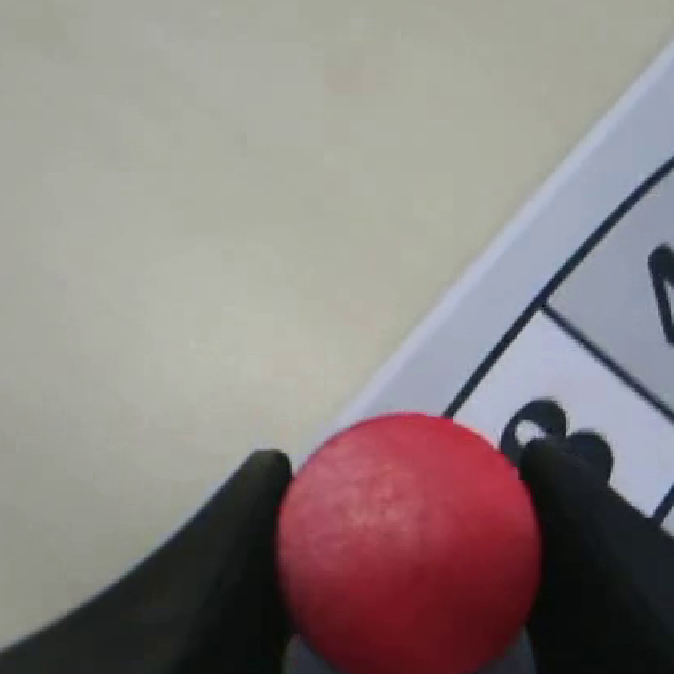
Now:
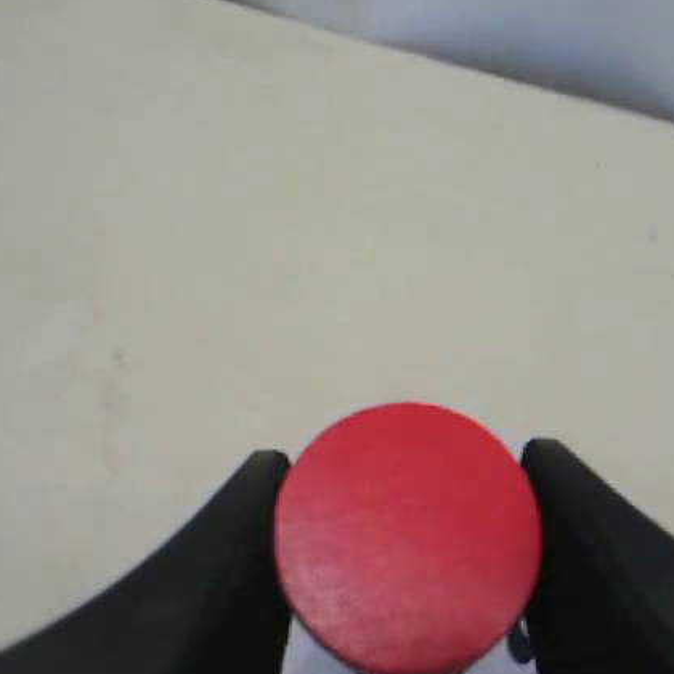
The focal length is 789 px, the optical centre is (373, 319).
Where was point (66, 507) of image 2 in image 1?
[333, 27]
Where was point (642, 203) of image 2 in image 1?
out of view
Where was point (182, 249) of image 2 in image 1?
out of view
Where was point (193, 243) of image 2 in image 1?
out of view
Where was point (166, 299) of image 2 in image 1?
out of view
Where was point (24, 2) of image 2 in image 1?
out of view
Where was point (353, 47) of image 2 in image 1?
out of view
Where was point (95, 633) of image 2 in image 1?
on the gripper
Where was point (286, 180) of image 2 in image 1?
out of view
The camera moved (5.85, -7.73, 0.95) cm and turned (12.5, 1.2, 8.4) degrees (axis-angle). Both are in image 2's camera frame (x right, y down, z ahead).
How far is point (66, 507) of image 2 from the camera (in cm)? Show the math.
Match in image 1: (333, 27)
Lens distortion: small
Corrected for the turn = (333, 27) rotated by (-12.5, -1.2, -8.4) degrees = (291, 219)
Parallax in y = 219 - 507 = -288 px
Pixels from centre = 219 - 319 = -100 px
Depth = (focal length · move down - pixels from centre · move ahead) / parallax = (789 · (-7.73) - (-100) · 0.95) / (-288) = (-6098.97 - (-95)) / (-288) = -6003.97 / (-288) = 20.8 cm
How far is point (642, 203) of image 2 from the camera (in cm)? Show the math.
Match in image 1: out of view, so can't triangulate
Depth by eye ≈ 24.9 cm
